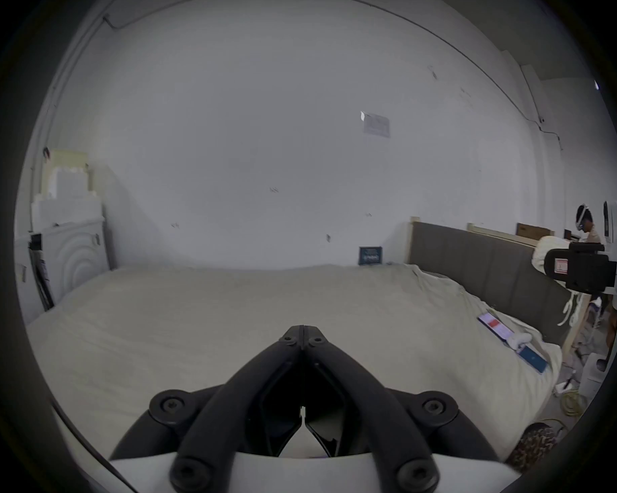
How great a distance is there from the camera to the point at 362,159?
44.28 inches

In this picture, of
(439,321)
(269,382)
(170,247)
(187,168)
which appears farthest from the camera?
(170,247)

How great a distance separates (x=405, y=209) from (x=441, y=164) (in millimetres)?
576

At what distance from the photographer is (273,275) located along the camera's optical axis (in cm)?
98.7

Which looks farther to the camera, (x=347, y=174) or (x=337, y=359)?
(x=347, y=174)

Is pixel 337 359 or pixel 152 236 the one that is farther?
pixel 152 236

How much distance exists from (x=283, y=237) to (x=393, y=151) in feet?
3.163

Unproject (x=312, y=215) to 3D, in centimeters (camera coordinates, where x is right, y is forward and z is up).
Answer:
(2.5, 114.4, 18.8)

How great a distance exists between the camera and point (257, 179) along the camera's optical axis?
3.418ft

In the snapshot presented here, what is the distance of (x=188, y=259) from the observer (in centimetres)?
105.8

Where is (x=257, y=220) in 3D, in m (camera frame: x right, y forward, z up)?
(-0.301, 1.092, 0.154)

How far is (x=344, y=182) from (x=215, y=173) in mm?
785

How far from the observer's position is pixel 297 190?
1098 millimetres

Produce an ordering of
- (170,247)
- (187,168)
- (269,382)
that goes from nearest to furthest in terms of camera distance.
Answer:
(269,382), (187,168), (170,247)

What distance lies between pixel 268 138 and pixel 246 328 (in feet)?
3.314

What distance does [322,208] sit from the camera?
114.8cm

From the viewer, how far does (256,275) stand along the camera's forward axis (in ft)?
3.210

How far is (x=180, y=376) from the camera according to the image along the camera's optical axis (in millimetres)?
307

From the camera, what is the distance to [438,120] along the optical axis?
1.135 meters

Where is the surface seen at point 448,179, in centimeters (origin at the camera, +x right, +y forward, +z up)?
(118.9, 126.7, 56.5)

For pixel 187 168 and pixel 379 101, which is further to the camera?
pixel 379 101

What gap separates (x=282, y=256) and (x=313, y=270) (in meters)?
0.212

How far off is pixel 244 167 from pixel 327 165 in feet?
1.636
